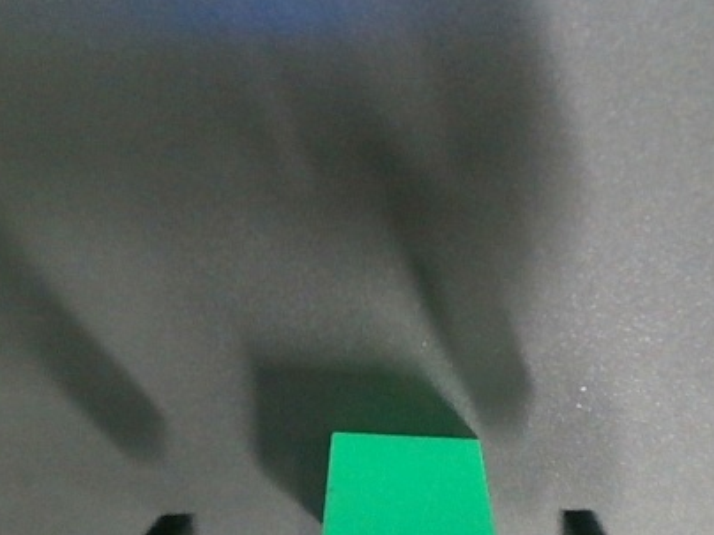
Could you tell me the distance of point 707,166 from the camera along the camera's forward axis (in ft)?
0.400

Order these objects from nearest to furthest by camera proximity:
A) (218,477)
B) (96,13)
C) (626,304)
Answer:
(96,13), (626,304), (218,477)

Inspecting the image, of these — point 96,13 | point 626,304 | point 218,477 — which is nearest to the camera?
point 96,13

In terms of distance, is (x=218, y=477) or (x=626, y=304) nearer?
(x=626, y=304)

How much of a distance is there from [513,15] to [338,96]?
32mm

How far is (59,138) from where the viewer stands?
0.125 metres

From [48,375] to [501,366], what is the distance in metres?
0.096

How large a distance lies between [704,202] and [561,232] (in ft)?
0.091

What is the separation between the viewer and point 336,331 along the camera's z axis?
0.466ft

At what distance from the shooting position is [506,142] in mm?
122

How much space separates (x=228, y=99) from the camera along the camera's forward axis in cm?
12.1

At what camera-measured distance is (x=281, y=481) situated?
0.534 ft

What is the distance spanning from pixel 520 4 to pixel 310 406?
0.302 ft

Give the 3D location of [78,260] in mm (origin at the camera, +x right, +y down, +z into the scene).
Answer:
(-53, -1, 136)

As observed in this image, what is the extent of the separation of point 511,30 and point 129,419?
113 mm

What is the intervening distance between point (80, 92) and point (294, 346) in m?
0.061

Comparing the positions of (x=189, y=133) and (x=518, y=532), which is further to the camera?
(x=518, y=532)

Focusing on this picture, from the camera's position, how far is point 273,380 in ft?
0.488

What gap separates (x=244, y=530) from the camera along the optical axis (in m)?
0.171

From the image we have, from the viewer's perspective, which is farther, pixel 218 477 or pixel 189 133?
pixel 218 477

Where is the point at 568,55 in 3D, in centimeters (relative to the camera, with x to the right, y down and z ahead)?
(3.6, -3.6, 11.4)

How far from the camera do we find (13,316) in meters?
0.143

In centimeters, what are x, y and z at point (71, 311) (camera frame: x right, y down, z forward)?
(-5.6, 0.9, 14.2)
